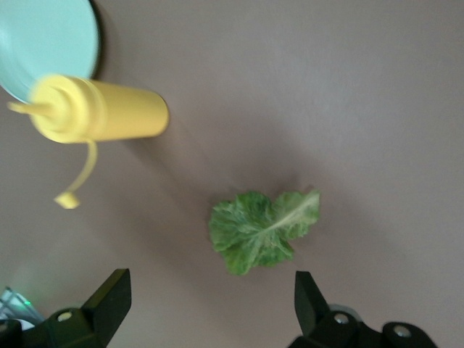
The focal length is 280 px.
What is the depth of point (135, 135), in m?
0.358
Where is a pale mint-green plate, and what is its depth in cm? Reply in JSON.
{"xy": [44, 44], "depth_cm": 41.8}
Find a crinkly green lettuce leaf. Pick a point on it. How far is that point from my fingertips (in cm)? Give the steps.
Where the fingertips would meet: pixel (215, 277), depth: about 16.4 cm
Crinkly green lettuce leaf: pixel (262, 230), depth: about 38.1 cm
Forward = object depth - fingertip depth = 38.1 - 16.4 = 21.7 cm
Right of the fingertips: about 5.0 cm
Down from the fingertips: about 1.6 cm
Straight-line distance = sqrt(forward^2 + right^2 + down^2) = sqrt(21.7^2 + 5.0^2 + 1.6^2) = 22.3 cm
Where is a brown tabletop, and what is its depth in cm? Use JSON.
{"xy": [326, 109], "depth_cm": 35.3}
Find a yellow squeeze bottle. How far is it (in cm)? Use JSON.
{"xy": [98, 111], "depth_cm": 26.2}
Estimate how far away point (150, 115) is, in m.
0.354
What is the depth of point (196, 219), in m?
0.422
